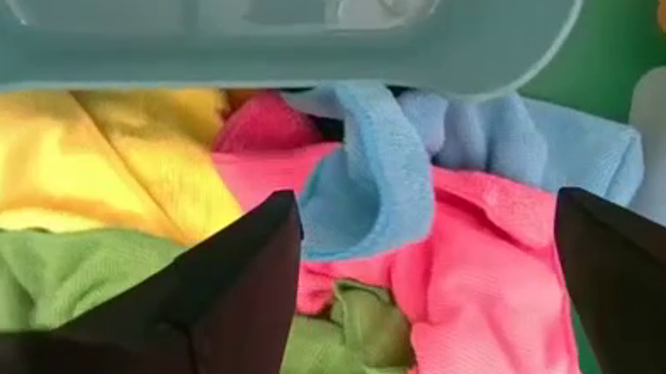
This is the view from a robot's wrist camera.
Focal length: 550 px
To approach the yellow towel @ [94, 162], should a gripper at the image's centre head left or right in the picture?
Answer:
left
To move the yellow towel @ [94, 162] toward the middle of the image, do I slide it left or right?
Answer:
right
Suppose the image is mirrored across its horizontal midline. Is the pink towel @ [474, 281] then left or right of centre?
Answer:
right
